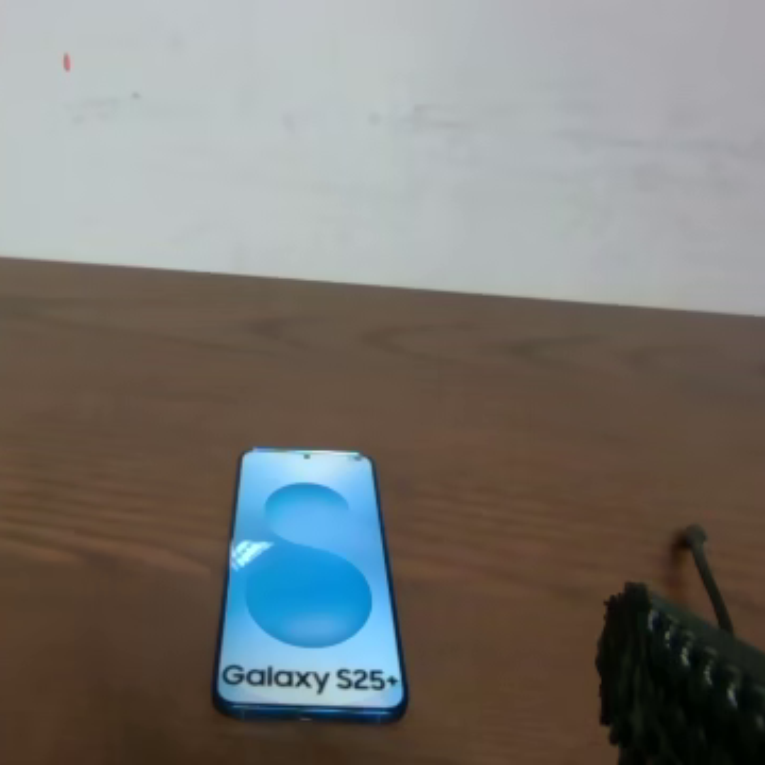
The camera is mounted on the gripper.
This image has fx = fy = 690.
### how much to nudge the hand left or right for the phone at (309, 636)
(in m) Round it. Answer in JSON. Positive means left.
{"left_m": -0.01}

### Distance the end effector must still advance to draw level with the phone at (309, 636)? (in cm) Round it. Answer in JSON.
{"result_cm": 14}

